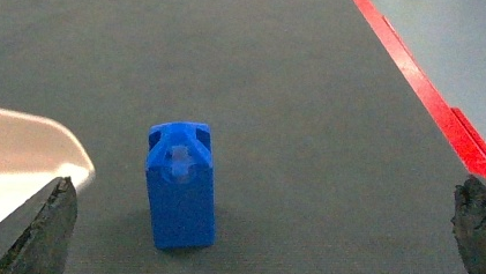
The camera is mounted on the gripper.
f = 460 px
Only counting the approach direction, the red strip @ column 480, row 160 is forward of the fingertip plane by 26.8 cm.
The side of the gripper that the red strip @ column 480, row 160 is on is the right.
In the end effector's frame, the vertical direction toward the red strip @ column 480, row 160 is down.
